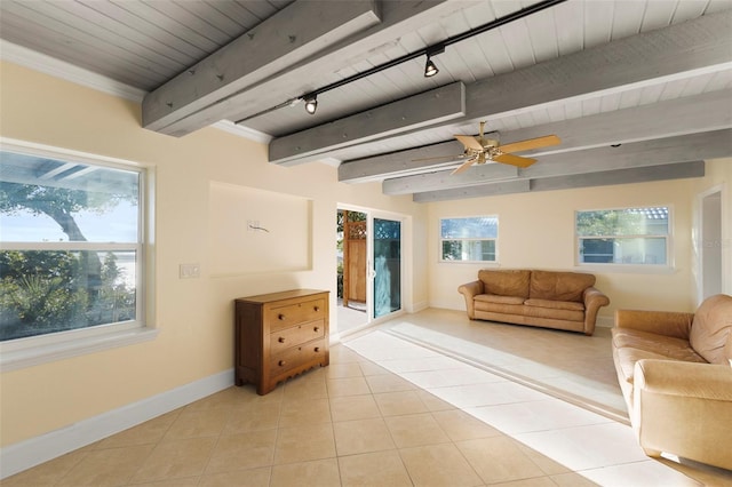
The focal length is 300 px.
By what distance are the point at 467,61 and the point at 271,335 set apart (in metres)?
2.73

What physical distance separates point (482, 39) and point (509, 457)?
2.58 meters

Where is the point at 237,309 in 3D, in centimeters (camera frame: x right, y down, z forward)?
(-128, 65, 302)

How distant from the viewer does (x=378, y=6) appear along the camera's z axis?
4.26 feet

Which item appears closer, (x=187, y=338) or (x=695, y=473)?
(x=695, y=473)

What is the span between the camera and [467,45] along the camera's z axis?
1805 mm

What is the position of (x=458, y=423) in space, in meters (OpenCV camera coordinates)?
(0.71, 1.39, 2.35)

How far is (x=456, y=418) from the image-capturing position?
7.91 feet

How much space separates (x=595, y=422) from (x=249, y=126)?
156 inches

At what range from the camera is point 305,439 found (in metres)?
2.16

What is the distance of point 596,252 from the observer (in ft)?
17.3

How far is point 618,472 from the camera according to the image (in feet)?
5.97

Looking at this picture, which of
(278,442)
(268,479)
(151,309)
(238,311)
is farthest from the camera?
(238,311)

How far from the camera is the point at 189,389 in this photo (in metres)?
2.67

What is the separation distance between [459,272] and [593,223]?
8.17 ft

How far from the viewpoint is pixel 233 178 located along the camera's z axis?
3.05 meters

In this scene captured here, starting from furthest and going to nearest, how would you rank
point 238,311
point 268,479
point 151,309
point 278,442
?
point 238,311, point 151,309, point 278,442, point 268,479

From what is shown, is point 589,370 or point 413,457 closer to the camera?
point 413,457

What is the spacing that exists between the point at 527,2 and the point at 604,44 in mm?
719

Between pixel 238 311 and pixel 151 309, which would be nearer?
pixel 151 309

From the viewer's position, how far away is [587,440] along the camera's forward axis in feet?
6.98

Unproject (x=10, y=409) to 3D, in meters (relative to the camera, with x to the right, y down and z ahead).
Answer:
(-2.15, 1.01, 1.84)

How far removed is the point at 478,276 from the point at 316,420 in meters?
4.49
